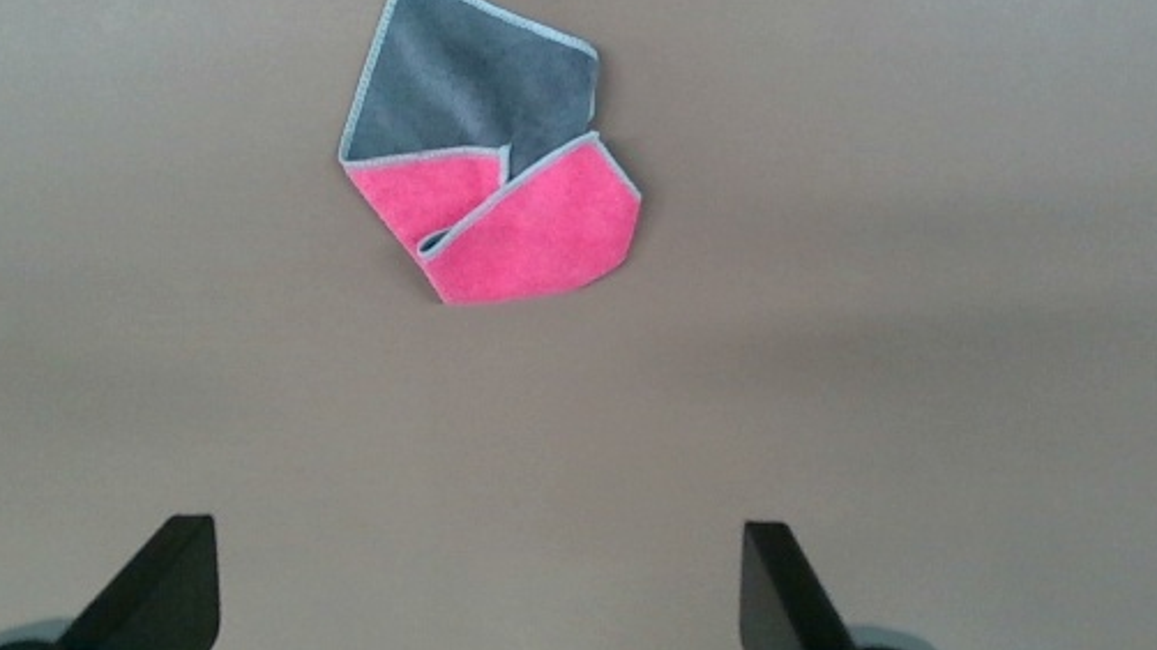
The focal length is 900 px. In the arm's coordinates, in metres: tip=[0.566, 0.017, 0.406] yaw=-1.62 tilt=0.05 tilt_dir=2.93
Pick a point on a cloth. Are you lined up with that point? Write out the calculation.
Cloth: pixel (466, 148)
Spot straight below the gripper: (528, 208)
Error right in the image ≈ -0.039 m
Error up in the image ≈ 0.035 m
Image right, in the arm's axes = (cos(yaw), sin(yaw)) = (cos(-1.62), sin(-1.62)) = (-0.049, -0.999)
Image up, in the arm's axes = (-sin(yaw), cos(yaw)) = (0.999, -0.049)
Move = error right × image right + error up × image up = -0.039 × (-0.049, -0.999) + 0.035 × (0.999, -0.049) = (0.037, 0.037) m
Goal = tip + move = (0.566, 0.017) + (0.037, 0.037) = (0.603, 0.054) m
Distance to move = √(0.037² + 0.037²) = 0.052 m
Lined up (within 0.02 m)? 0.052 ≥ 0.02, so no
